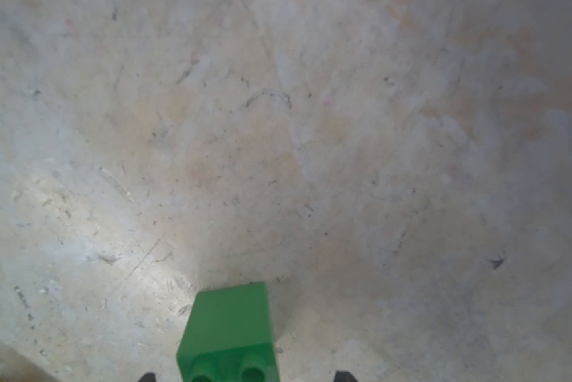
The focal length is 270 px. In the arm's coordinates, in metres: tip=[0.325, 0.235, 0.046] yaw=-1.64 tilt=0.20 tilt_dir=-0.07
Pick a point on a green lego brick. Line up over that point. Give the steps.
Green lego brick: at (231, 356)
Going straight down, the gripper lands at: (251, 378)
Error right in the picture ≈ -0.007 m
Error up in the picture ≈ 0.014 m
Picture right, in the arm's axes = (cos(yaw), sin(yaw)) = (cos(-1.64), sin(-1.64)) = (-0.069, -0.998)
Picture up, in the arm's axes = (-sin(yaw), cos(yaw)) = (0.998, -0.069)
Move = error right × picture right + error up × picture up = -0.007 × (-0.069, -0.998) + 0.014 × (0.998, -0.069) = (0.014, 0.006) m
New position = tip + move = (0.325, 0.235) + (0.014, 0.006) = (0.339, 0.241) m
Length of the move = √(0.014² + 0.006²) = 0.015 m
Lined up before the move (within 0.02 m)? 0.015 < 0.02, so yes
